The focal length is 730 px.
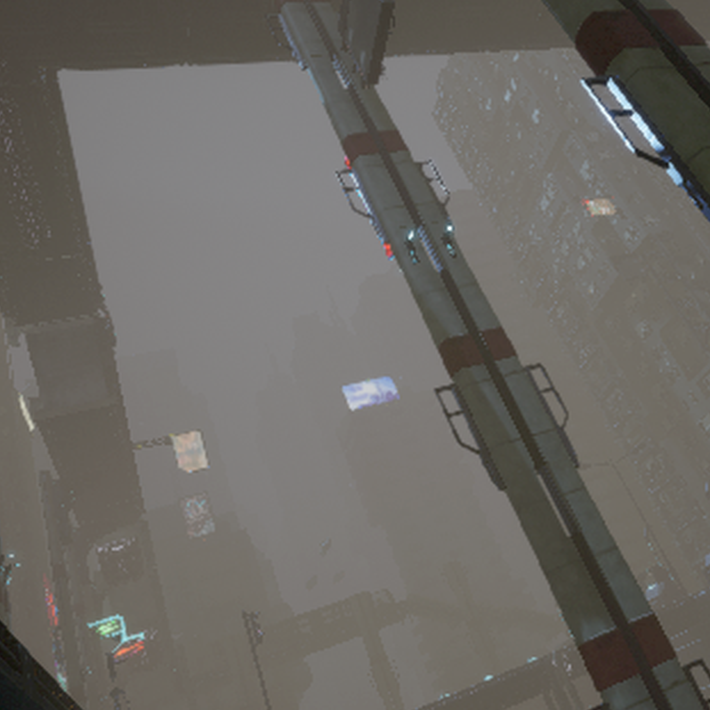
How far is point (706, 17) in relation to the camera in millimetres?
44931

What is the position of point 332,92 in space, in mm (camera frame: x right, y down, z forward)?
(-736, -9731, 27106)

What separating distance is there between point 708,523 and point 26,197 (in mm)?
64668

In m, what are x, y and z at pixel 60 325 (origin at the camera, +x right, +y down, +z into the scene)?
(-19.52, -2.02, 50.71)

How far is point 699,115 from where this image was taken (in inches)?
461

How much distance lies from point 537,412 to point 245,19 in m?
25.3

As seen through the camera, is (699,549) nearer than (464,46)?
No

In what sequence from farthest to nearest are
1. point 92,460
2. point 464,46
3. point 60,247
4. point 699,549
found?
1. point 699,549
2. point 92,460
3. point 60,247
4. point 464,46

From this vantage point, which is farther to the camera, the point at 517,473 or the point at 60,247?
the point at 60,247

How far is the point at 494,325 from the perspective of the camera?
2216cm

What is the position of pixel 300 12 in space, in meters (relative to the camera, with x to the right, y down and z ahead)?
(-2.08, -13.79, 29.53)

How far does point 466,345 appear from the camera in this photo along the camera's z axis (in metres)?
21.5

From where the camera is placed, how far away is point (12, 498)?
3257 inches

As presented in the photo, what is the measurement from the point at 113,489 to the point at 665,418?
5531 centimetres

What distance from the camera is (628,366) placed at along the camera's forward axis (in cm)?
7760

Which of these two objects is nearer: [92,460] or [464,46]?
[464,46]

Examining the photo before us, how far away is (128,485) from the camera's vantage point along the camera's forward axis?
216 feet

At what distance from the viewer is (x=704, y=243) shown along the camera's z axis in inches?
2566

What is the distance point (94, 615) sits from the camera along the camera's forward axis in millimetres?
74453

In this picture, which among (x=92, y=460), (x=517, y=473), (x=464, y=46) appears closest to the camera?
(x=517, y=473)

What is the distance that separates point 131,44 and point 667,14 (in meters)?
28.1

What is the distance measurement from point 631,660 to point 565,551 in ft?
9.56

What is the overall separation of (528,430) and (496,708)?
120 feet
